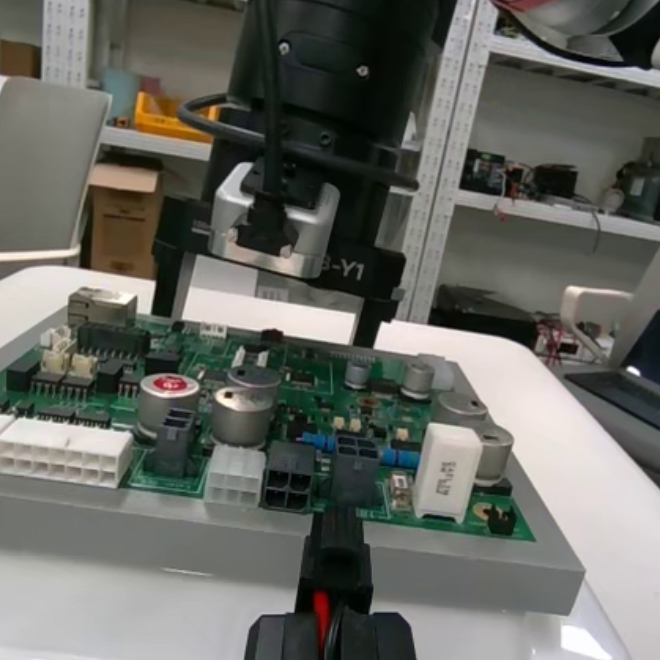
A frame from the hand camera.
Is the black plug located at (337,561) or the board located at (257,405) the nearer one? Tell me briefly.
=> The black plug, it seems.
I need the width of the black socket located at (284,481). In centimeters, please. Tell me briefly.
=> roughly 1.3 cm
How long is the black socket located at (284,481) in reality in centimeters? Tell me briefly.
=> 1.9 cm or so.
How far from the camera would you say the black socket located at (284,481) is in centimeters? Answer in a sentence.
=> It's 16.4 cm away.
